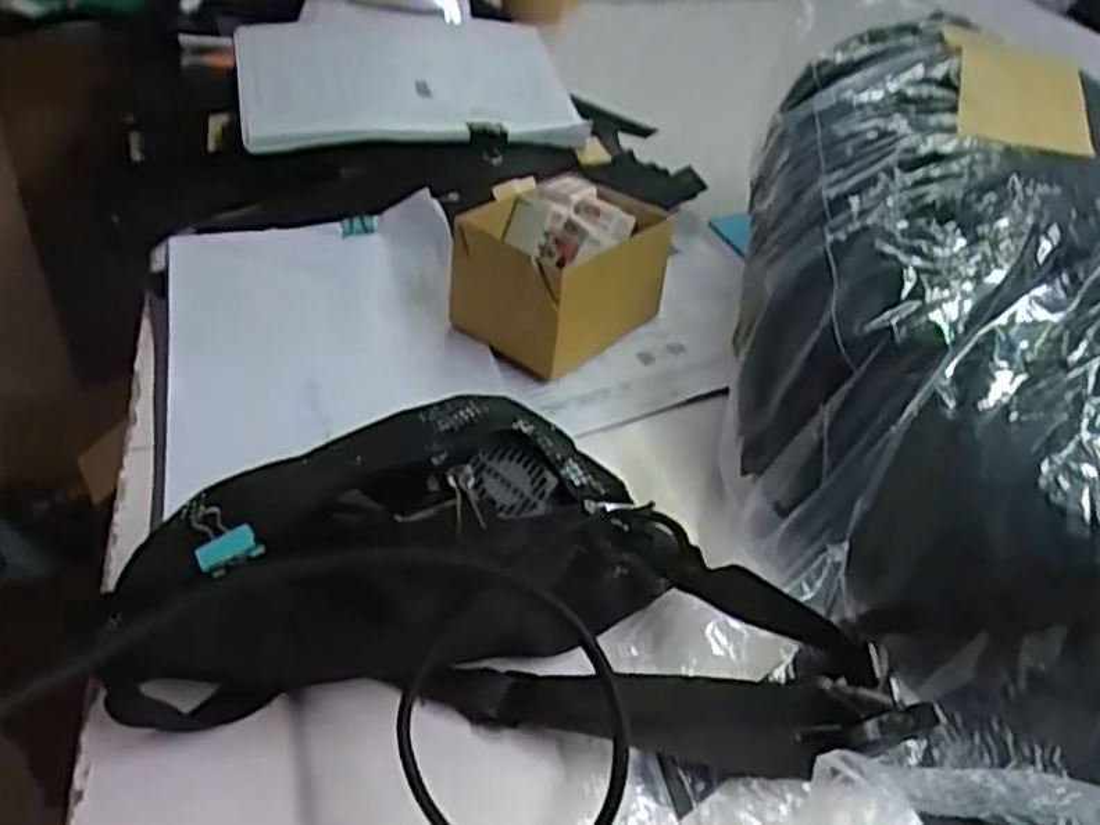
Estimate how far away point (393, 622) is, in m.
0.42
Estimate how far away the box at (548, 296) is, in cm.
68.5
